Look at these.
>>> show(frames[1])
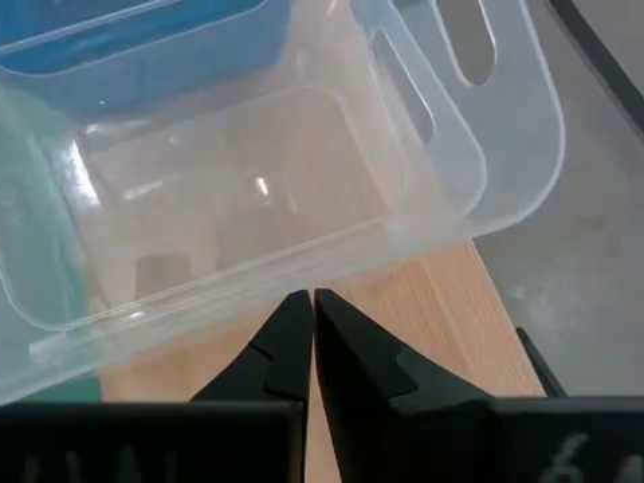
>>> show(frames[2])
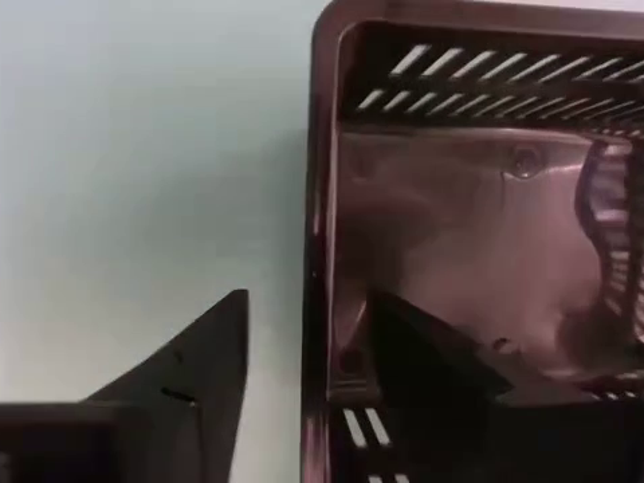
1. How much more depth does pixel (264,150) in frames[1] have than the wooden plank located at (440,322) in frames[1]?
My estimate is 4 cm.
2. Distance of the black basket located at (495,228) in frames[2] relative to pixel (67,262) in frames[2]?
It's about 13 cm.
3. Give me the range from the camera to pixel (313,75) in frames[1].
Around 28 cm.
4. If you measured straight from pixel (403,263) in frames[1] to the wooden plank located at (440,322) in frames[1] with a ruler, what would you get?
About 3 cm, straight-line.
